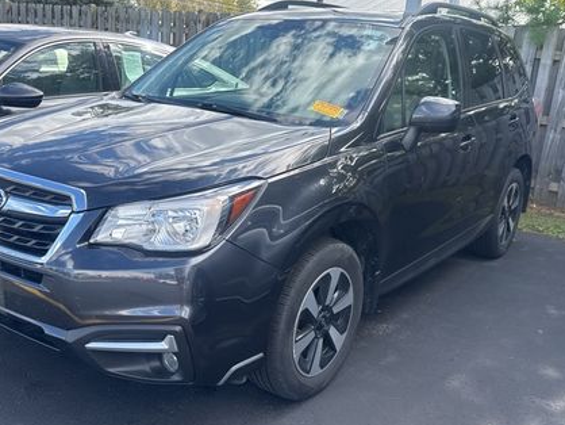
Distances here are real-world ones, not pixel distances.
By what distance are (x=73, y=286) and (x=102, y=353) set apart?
0.95 ft

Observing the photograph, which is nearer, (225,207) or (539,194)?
(225,207)

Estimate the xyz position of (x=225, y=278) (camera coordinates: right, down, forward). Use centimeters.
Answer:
(-22, 26, 252)

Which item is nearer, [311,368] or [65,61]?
[311,368]

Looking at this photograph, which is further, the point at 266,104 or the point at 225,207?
the point at 266,104

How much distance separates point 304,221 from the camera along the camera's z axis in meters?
2.82

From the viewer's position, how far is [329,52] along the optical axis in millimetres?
3700

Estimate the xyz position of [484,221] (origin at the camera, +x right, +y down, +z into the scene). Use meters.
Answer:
(1.58, 0.07, 5.02)

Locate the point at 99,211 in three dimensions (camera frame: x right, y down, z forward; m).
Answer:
(-0.71, 0.00, 2.52)

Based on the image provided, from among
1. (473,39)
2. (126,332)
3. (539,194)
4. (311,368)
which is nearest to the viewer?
(126,332)

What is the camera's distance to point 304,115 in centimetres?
332

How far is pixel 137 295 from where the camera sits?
245cm

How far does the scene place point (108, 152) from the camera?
2818 mm

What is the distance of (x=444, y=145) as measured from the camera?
13.0 ft

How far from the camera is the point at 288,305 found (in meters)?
2.82

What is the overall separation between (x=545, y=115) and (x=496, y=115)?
9.88 ft

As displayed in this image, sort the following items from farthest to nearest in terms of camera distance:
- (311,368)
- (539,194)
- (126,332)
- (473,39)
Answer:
(539,194), (473,39), (311,368), (126,332)

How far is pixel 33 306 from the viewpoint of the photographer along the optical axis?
257 centimetres

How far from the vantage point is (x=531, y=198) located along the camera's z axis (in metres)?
7.72

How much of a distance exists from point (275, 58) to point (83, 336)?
6.56ft

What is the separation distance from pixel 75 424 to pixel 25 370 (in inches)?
22.9

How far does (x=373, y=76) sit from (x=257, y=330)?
5.11 ft

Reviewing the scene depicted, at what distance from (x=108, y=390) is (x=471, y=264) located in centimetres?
341
